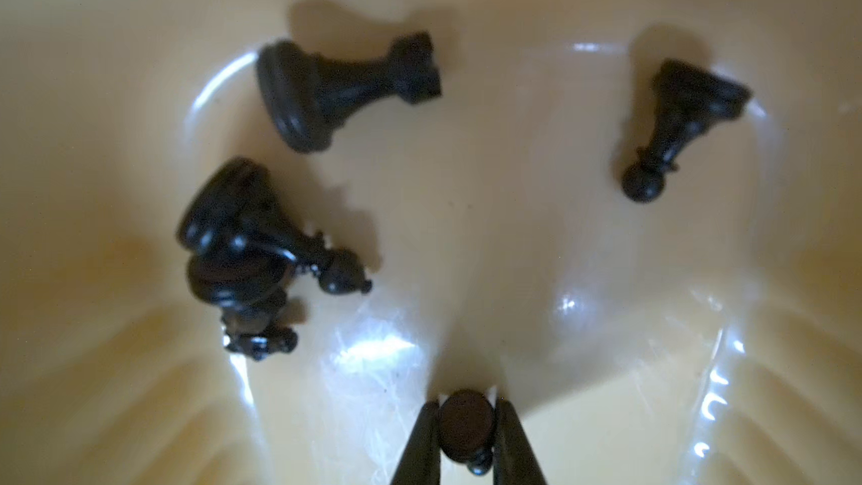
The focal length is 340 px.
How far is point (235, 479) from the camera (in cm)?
9.9
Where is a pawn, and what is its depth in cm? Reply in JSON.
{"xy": [685, 123], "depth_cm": 6.4}
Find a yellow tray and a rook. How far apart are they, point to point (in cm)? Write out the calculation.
Yellow tray: at (126, 86), depth ≈ 6.2 cm
Rook: at (346, 91), depth ≈ 5.8 cm
Offset across the image ≈ 4.1 cm
Depth offset = 6.2 - 5.8 = 0.4 cm
Total distance = sqrt(offset across the image^2 + depth offset^2) = sqrt(4.1^2 + 0.4^2) = 4.1 cm
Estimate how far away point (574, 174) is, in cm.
7.5
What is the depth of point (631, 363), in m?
0.093
